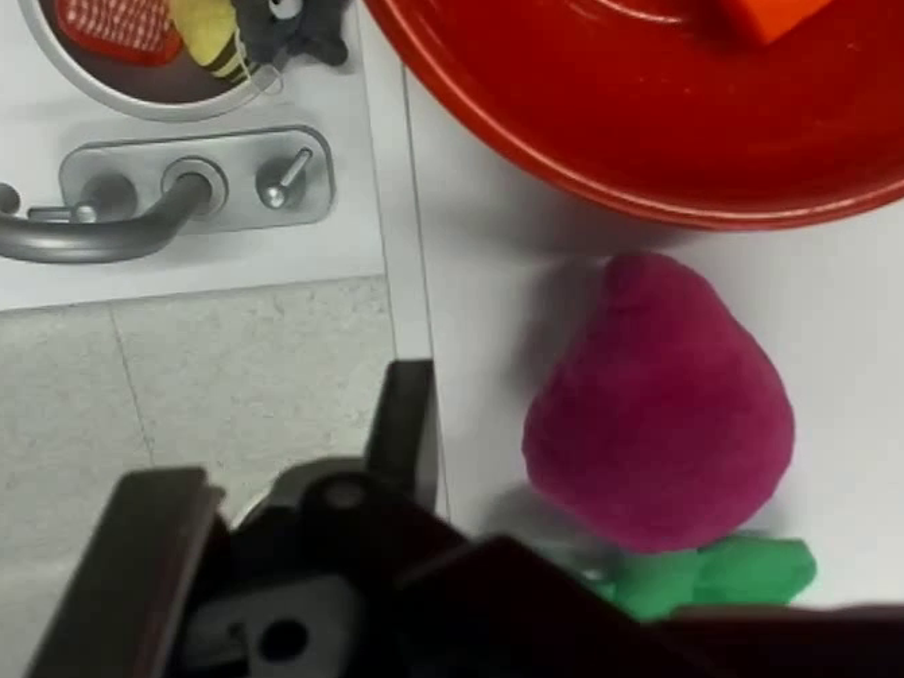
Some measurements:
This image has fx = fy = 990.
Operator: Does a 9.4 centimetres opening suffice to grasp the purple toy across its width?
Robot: Yes
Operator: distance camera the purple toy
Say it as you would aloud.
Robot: Twenty-one centimetres
